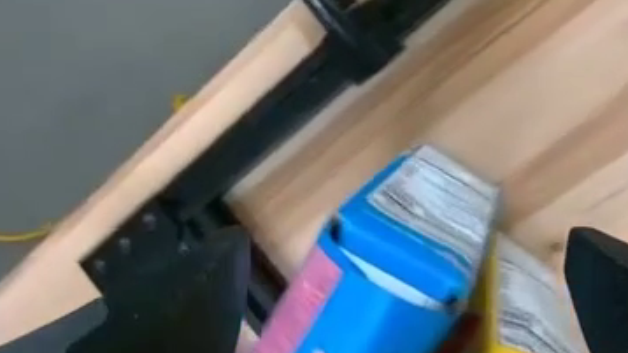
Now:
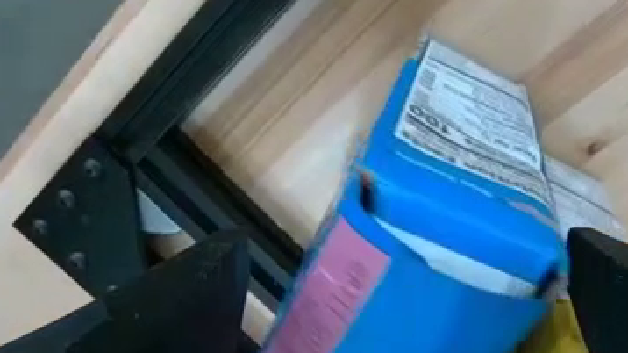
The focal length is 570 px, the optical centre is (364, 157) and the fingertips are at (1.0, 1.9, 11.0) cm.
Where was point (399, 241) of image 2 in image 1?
[352, 262]
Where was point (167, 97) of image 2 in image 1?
[216, 172]
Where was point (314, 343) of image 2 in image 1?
[291, 334]
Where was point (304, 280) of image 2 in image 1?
[288, 293]
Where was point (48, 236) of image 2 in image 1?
[105, 275]
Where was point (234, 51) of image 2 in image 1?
[272, 142]
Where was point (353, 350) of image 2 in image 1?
[316, 339]
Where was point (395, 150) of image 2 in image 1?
[362, 207]
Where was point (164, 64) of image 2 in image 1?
[217, 146]
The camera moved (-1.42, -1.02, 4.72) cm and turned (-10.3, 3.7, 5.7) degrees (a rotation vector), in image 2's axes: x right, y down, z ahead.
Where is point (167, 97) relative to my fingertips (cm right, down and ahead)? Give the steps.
In image 1: (216, 172)
Lens distortion: small
Corrected for the turn = (216, 172) rotated by (10.3, -3.7, -5.7) degrees = (171, 85)
Shift in y = 85 - 97 = -12 px
Pixels from centre = 85 - 157 = -72 px
Depth = (focal length * move down - pixels from centre * move ahead) / shift = (570 * (-1.02) - (-72) * 4.72) / (-12) = (-581.4 - (-339.84)) / (-12) = -241.56 / (-12) = 20.1 cm
Right of the camera = (x - centre x) * depth / focal length = (167 - 364) * 20.1 / 570 = -6.9 cm
Down from the camera = (y - centre y) * depth / focal length = (97 - 157) * 20.1 / 570 = -2.1 cm
From the fingertips = (right, down, depth) - fingertips = (-6.9, -2.1, 20.1) - (1.0, 1.9, 11.0) = (-7.9, -4.0, 9.1) cm
If I closed now, would that point be between the fingertips? no
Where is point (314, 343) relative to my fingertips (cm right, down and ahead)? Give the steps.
In image 1: (291, 334)
Lens distortion: small
Corrected for the turn = (291, 334) rotated by (10.3, -3.7, -5.7) degrees = (269, 236)
Shift in y = 236 - 343 = -107 px
Pixels from centre = 236 - 157 = 79 px
Depth = (focal length * move down - pixels from centre * move ahead) / shift = (570 * (-1.02) - 79 * 4.72) / (-107) = (-581.4 - 372.88) / (-107) = -954.28 / (-107) = 8.9 cm
Right of the camera = (x - centre x) * depth / focal length = (314 - 364) * 8.9 / 570 = -0.8 cm
Down from the camera = (y - centre y) * depth / focal length = (343 - 157) * 8.9 / 570 = 2.9 cm
From the fingertips = (right, down, depth) - fingertips = (-0.8, 2.9, 8.9) - (1.0, 1.9, 11.0) = (-1.8, 1.0, -2.1) cm
If I closed now, would that point be between the fingertips? yes
